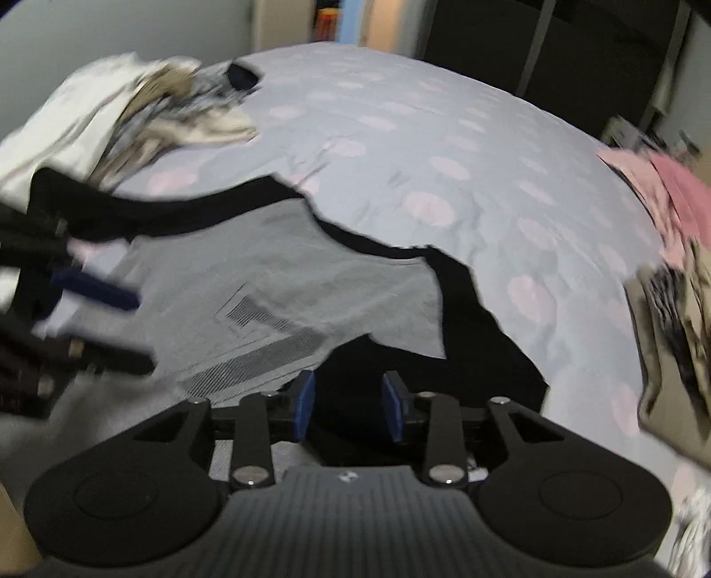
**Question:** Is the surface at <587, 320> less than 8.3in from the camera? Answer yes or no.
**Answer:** No

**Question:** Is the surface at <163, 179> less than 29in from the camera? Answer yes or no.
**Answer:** Yes

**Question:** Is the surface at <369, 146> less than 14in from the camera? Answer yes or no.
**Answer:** No

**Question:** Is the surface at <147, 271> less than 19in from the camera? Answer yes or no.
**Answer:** Yes

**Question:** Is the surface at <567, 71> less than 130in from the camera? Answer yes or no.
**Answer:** Yes

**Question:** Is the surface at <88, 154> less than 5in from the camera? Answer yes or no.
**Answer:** No

